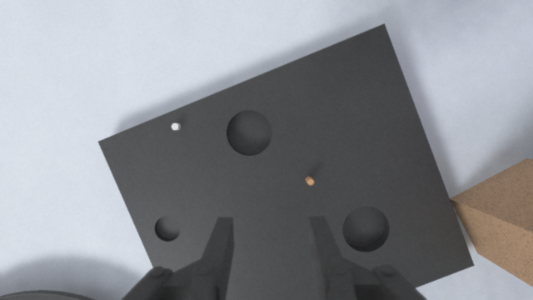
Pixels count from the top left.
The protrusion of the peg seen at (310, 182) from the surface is 0.011 metres.
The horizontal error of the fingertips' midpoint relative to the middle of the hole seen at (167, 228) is 0.077 metres.
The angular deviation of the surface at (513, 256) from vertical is 0°.
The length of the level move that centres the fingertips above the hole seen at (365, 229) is 0.072 metres.
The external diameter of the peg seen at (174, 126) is 0.004 metres.
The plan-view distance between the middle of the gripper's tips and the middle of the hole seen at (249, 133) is 0.044 metres.
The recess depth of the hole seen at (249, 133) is 0.010 metres.
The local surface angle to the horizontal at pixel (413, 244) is 0°.
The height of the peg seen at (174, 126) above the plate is 0.007 metres.
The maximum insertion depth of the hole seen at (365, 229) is 0.011 metres.
